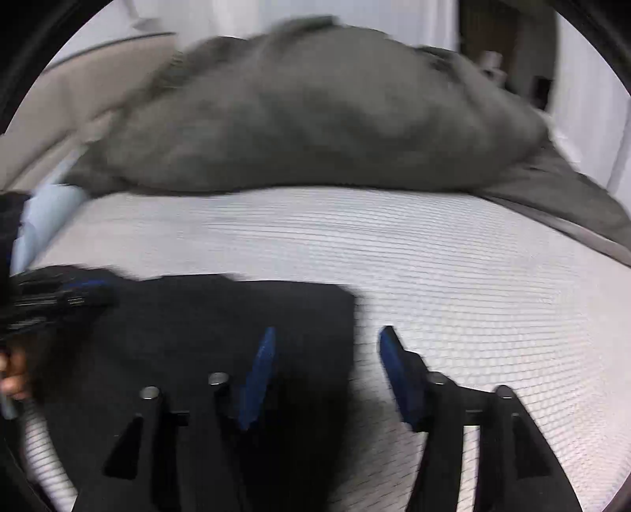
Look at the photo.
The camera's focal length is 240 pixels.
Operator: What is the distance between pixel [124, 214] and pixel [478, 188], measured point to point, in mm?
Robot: 642 millimetres
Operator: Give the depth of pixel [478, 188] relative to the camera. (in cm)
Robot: 33.3 centimetres
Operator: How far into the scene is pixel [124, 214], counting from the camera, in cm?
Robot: 34.1 centimetres
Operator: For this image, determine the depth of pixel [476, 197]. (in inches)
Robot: 12.9 inches
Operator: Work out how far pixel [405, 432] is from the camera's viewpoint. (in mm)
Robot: 130 millimetres
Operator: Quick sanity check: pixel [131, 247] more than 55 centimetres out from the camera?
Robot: No
